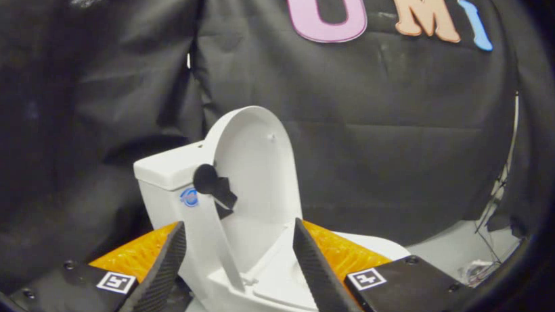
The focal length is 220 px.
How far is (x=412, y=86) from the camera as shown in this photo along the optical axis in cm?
63.0

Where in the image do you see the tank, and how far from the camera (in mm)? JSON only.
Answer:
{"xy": [166, 169], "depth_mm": 314}

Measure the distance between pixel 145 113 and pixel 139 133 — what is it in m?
0.06

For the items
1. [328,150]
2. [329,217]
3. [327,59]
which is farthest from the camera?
[329,217]

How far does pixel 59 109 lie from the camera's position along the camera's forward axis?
0.842 feet

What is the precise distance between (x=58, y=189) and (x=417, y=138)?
1.01 metres

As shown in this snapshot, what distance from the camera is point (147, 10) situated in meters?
0.40

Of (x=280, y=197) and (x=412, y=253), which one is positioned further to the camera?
(x=412, y=253)

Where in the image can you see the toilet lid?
[254, 159]

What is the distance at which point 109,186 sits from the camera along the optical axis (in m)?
0.36

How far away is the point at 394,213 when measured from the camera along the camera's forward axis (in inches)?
31.19

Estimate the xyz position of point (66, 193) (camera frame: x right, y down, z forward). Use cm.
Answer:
(-38.0, 9.3, 26.4)

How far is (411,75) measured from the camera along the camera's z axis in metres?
0.62

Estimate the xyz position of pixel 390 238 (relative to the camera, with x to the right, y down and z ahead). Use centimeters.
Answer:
(51.8, 42.6, 83.5)

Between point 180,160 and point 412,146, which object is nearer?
point 180,160

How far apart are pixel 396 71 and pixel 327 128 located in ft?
1.12

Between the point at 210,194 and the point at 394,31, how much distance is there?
0.79 metres

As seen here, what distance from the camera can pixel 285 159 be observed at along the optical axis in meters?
0.52

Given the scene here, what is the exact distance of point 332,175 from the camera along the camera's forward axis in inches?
30.77
